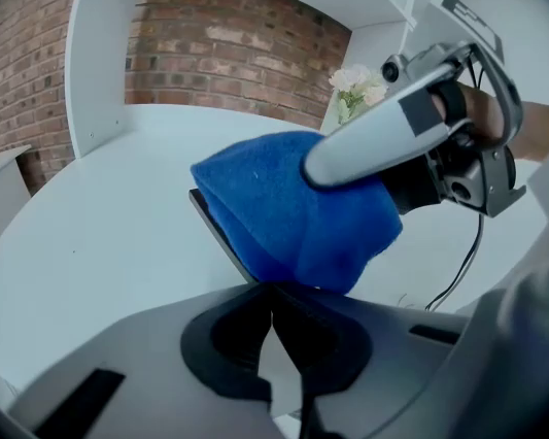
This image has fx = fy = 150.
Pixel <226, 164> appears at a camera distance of 10 centimetres.
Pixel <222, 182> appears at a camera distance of 10 centimetres.
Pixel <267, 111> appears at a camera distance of 52 centimetres.
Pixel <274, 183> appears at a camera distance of 10 centimetres.
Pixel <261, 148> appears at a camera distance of 10 centimetres.
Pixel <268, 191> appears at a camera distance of 10 centimetres.
